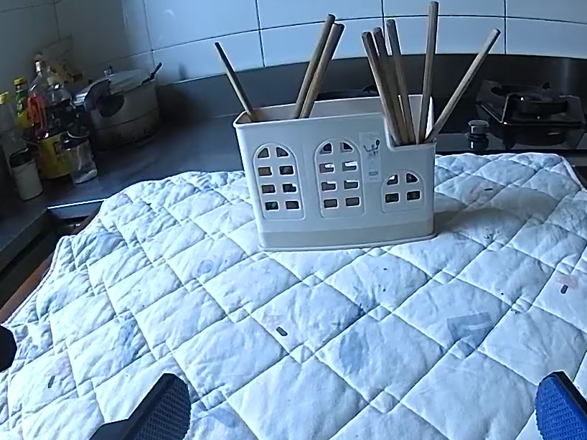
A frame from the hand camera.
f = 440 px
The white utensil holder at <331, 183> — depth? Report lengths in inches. 17.1 inches.
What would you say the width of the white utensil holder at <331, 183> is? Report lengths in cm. 18.7 centimeters.
